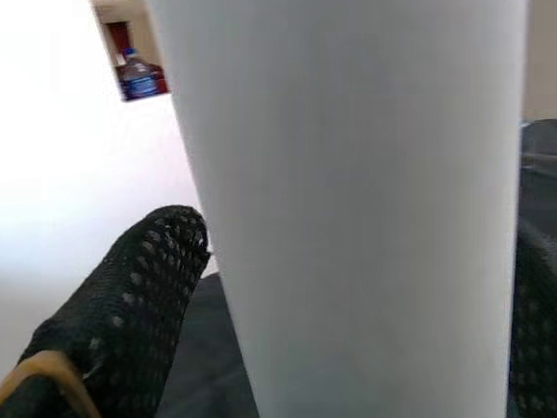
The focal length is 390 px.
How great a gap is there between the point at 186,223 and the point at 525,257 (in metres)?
0.065

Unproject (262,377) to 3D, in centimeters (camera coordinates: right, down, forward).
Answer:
(-0.3, 2.9, 6.7)

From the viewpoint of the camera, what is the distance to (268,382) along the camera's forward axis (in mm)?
66

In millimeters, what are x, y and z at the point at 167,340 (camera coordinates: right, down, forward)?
(-20, 23, 71)

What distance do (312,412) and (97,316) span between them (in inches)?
1.42

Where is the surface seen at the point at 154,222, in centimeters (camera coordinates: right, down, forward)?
(-2.5, 0.3, 7.9)

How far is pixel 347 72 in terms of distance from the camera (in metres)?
0.038

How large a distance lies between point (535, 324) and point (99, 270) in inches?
2.82

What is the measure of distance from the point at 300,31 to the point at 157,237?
5.1 cm

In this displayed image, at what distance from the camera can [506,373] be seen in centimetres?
6.2

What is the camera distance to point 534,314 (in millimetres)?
61

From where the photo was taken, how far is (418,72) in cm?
3.7

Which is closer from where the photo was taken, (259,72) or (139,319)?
(259,72)

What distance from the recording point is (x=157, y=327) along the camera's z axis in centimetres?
6.5

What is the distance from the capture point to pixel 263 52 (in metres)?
0.038

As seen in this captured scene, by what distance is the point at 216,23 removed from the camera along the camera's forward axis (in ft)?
0.124

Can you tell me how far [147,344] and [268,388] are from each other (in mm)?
22

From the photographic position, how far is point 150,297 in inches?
2.54

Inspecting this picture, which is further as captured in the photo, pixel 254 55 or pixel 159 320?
pixel 159 320

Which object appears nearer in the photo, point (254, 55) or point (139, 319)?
point (254, 55)

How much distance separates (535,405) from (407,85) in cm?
5.7
